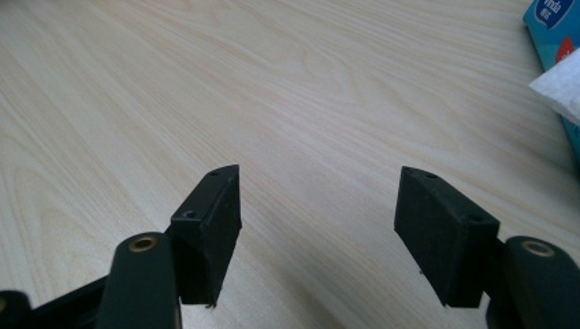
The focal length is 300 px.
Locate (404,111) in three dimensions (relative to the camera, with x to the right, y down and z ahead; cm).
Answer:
(6.5, -3.0, 16.8)

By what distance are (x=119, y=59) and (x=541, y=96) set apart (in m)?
0.26

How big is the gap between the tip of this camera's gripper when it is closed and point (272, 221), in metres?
0.04

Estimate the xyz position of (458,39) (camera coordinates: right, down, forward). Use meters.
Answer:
(0.113, -0.084, 0.196)

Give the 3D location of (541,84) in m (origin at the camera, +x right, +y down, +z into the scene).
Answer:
(0.096, -0.031, 0.112)

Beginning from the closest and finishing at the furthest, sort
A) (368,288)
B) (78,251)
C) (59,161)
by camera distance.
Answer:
(368,288) < (78,251) < (59,161)

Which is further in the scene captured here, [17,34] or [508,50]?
[17,34]

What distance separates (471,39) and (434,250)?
0.18 metres

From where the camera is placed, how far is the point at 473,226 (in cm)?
6.6

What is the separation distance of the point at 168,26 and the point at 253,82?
10.8 centimetres

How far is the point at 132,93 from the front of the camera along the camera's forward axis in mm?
201

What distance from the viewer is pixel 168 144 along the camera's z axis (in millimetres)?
173

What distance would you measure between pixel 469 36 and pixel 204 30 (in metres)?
0.19

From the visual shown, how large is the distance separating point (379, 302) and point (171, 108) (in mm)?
160

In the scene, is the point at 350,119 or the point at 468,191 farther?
the point at 350,119

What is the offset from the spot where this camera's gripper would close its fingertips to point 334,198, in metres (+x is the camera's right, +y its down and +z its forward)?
(0.013, 0.007, 0.031)

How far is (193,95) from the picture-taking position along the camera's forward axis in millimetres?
194

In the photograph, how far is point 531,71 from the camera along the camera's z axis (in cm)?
17.4

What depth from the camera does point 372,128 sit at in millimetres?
164

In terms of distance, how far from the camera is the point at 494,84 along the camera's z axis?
172mm

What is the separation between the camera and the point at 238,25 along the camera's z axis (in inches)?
9.17

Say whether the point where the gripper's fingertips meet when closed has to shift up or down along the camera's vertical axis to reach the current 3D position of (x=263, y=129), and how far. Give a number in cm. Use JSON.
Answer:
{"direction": "up", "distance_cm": 2.9}

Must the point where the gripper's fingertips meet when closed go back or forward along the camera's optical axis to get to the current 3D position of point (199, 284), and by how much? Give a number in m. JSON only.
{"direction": "back", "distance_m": 0.041}

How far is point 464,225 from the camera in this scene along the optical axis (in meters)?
0.07

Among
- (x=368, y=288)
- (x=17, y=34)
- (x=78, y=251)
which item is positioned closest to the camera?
(x=368, y=288)

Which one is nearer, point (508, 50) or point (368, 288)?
point (368, 288)

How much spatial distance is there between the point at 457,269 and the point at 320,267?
6.6 cm
